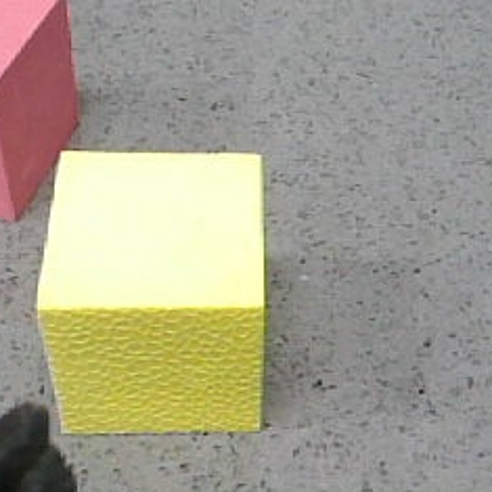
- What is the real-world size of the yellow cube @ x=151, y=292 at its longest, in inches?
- 3.3 in
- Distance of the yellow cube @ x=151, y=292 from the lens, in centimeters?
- 27.4 cm
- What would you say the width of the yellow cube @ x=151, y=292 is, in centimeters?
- 5.9 cm
